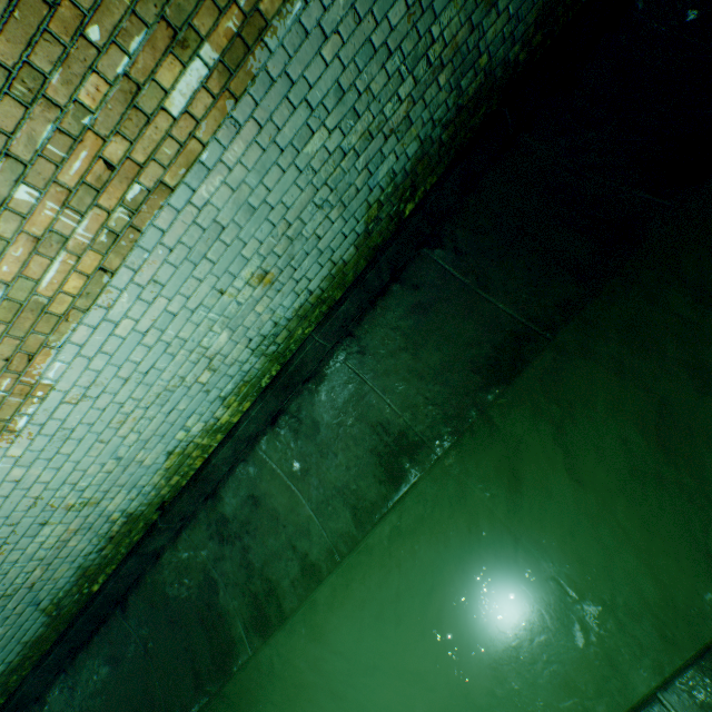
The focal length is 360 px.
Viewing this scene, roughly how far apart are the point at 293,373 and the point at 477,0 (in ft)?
10.2

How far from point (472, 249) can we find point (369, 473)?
7.15 feet

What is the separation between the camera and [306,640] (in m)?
3.10

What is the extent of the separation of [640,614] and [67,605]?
16.6 ft

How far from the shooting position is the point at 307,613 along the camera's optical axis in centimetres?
317

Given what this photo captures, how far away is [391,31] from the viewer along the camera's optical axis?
2.25m

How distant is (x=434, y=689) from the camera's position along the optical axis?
2.47 m

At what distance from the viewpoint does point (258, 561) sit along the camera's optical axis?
3.45 meters

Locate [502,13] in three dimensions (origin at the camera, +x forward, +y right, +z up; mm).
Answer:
(2582, 1061, 2481)

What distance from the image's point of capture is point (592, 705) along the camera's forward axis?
2.03 meters

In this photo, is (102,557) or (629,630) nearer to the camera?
(629,630)

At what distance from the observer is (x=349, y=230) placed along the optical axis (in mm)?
2945

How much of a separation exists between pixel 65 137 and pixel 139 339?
124cm

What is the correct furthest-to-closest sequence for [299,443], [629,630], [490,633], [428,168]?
[299,443] → [428,168] → [490,633] → [629,630]

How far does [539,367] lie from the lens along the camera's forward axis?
2.81 meters

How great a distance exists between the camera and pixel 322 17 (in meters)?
2.01

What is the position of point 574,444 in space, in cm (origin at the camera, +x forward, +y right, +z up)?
(251, 154, -62)

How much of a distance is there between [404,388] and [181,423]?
200 cm

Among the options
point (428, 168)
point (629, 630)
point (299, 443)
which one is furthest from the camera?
point (299, 443)

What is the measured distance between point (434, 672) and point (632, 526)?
167 centimetres

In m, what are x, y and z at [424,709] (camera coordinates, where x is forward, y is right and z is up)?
(2.46, 0.47, -2.44)

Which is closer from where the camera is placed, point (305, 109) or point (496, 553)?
point (305, 109)

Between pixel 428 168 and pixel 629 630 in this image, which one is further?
pixel 428 168
